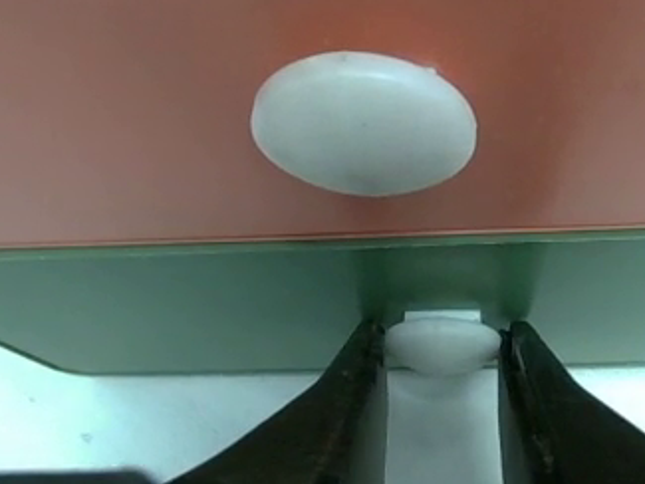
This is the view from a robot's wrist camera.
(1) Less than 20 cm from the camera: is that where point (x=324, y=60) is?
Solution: Yes
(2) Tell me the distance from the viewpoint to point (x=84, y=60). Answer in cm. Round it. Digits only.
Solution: 8
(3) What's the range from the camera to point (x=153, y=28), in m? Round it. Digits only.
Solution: 0.07
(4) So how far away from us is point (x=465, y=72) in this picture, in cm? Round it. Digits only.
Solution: 8
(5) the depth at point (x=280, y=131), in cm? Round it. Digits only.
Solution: 8
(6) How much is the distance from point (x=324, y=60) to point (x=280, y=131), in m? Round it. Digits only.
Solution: 0.01
